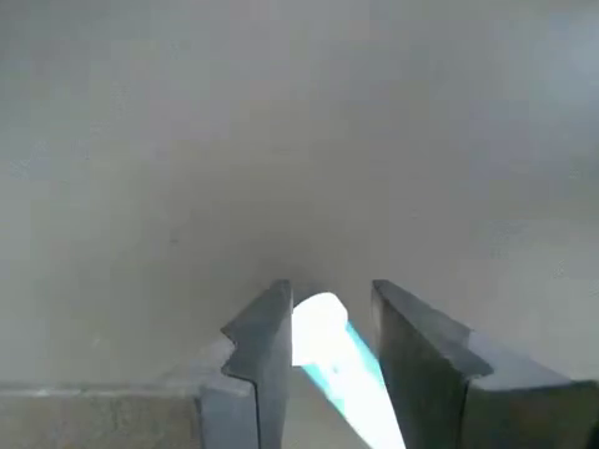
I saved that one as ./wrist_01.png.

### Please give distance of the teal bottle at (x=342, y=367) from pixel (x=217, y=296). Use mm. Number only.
53

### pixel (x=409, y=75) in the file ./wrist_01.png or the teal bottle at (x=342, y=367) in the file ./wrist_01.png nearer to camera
teal bottle at (x=342, y=367) in the file ./wrist_01.png

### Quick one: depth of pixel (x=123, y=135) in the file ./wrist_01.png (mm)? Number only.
139

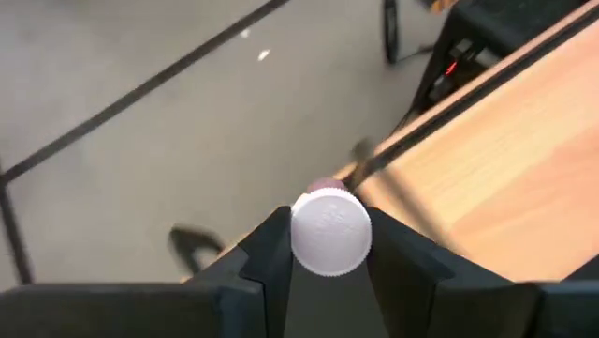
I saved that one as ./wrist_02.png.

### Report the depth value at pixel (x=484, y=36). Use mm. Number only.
753

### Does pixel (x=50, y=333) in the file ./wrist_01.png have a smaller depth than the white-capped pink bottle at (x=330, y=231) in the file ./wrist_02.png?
No

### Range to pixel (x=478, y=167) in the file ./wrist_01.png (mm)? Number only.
181

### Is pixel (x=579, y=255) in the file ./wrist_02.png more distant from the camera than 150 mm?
Yes

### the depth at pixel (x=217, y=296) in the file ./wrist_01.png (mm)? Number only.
150

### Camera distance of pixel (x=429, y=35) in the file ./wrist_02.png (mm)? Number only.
1399

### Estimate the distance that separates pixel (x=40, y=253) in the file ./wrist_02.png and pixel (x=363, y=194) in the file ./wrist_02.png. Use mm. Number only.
1675

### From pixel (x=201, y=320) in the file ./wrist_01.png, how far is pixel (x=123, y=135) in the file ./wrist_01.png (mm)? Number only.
71

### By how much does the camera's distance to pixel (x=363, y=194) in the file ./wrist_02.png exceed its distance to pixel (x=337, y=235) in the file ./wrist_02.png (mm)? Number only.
254

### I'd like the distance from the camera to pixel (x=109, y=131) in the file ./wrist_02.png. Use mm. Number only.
1513

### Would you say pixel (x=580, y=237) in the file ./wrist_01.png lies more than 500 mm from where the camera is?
No

